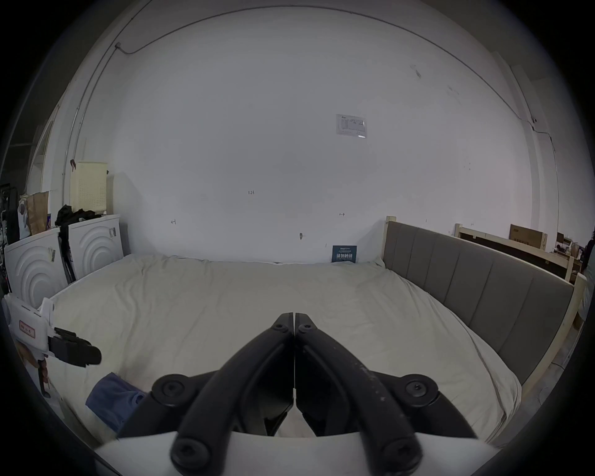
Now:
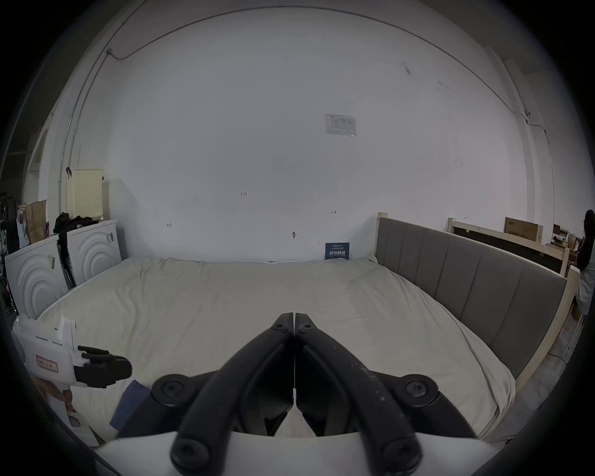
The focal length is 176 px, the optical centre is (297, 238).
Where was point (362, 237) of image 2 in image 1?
[370, 240]
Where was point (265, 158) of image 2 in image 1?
[274, 157]
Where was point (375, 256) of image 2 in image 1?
[383, 260]
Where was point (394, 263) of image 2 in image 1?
[403, 267]
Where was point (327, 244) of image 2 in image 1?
[334, 247]
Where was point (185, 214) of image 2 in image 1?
[190, 211]
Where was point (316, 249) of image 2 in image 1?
[323, 252]
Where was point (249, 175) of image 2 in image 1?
[257, 173]
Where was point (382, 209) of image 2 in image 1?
[391, 213]
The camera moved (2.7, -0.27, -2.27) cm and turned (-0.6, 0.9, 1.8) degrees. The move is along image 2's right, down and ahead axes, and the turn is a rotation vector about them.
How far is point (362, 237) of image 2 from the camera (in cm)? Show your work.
Same point in image 1: (370, 240)
Lens distortion: small
Corrected for the turn = (370, 240) rotated by (0.6, -0.9, -1.8) degrees = (367, 236)
Parallax in x = 367 - 362 = 5 px, too small to triangulate
Depth ~ 122.7 cm
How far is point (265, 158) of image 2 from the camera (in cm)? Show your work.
Same point in image 1: (274, 157)
Lens distortion: too large to triangulate
Depth ~ 108.5 cm
